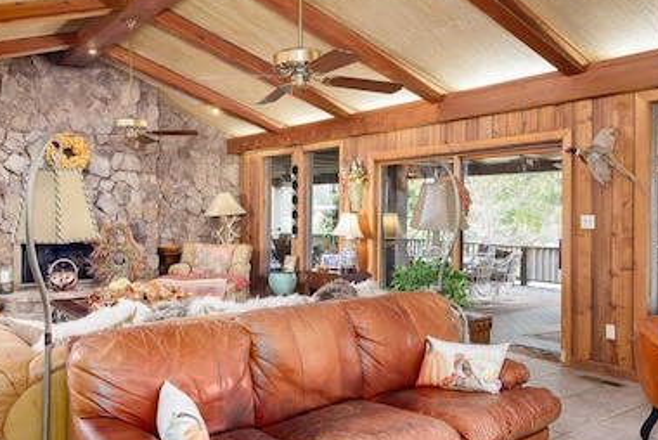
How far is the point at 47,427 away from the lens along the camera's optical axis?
2358 millimetres

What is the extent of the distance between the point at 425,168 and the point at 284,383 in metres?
4.52

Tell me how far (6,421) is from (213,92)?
6.15 meters

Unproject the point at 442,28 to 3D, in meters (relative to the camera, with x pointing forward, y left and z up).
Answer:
(5.08, -0.95, 1.62)

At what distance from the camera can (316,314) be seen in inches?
118

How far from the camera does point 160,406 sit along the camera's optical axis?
2.17m

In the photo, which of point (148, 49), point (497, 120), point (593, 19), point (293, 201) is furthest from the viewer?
point (293, 201)

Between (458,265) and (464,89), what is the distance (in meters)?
1.81

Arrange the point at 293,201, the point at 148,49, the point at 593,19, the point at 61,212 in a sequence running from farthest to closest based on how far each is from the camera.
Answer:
the point at 293,201, the point at 148,49, the point at 593,19, the point at 61,212

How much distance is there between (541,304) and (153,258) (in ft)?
16.6

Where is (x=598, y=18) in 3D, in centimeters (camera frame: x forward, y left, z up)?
(449, -198, 149)

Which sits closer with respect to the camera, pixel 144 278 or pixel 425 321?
pixel 425 321

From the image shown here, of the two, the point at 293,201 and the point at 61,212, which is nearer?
the point at 61,212

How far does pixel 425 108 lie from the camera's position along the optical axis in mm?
6434

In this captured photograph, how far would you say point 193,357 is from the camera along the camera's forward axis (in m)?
2.46

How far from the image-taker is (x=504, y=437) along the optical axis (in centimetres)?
270

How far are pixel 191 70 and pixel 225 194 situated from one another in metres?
2.06

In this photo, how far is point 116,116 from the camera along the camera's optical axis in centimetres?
799

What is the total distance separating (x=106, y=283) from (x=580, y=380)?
5599mm

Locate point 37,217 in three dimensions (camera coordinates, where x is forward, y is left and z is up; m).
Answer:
(2.73, 1.39, 0.01)

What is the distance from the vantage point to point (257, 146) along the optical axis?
9009mm

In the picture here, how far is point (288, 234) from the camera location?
893cm

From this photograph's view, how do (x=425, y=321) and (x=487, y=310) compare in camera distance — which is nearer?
(x=425, y=321)
